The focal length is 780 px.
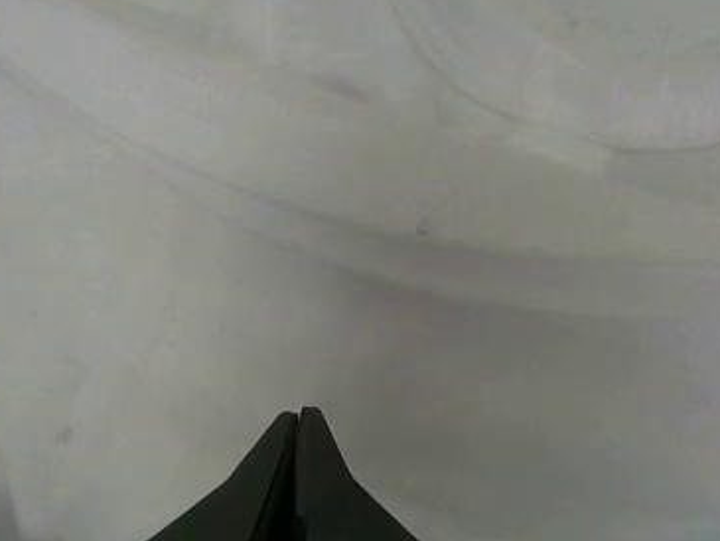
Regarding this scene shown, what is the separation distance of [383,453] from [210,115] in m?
0.090

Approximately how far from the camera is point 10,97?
0.215m

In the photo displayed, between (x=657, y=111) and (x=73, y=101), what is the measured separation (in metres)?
0.144

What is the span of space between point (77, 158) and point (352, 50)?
0.271ft

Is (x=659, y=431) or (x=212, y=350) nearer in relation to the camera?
(x=659, y=431)

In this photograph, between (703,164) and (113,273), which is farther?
(113,273)

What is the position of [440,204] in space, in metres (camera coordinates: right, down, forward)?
(0.015, -0.013, 0.153)

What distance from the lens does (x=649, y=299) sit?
140 millimetres

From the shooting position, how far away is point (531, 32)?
15.8 centimetres

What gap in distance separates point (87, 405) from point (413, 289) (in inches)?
4.08

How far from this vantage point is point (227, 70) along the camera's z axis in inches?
7.34

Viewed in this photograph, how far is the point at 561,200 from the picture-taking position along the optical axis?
0.147 metres

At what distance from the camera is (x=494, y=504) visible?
0.526ft

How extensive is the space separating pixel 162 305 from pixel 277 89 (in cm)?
6.1

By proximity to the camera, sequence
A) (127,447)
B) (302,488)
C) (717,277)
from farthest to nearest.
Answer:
1. (127,447)
2. (717,277)
3. (302,488)

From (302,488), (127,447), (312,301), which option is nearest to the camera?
(302,488)

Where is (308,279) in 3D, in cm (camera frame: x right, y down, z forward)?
(-1.1, 0.2, 16.9)

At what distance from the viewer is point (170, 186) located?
0.194 metres

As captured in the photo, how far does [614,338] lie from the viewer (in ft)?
0.473

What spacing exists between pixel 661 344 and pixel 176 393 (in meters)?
0.116

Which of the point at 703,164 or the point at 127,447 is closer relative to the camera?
the point at 703,164

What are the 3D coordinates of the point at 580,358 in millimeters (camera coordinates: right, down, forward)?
(42, 17, 147)

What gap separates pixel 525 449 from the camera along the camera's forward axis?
155 millimetres
